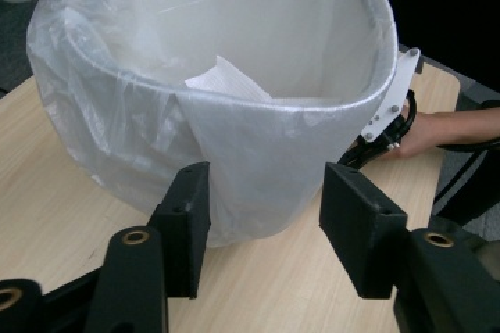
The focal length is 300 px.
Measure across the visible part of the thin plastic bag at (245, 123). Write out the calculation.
Real size ~ 19.0 cm
Edges: (52, 123), (365, 123)
Size in pixels = 365 - 52 = 313 px
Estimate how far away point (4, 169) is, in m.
0.375
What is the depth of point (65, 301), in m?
0.060
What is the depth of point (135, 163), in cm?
17.4
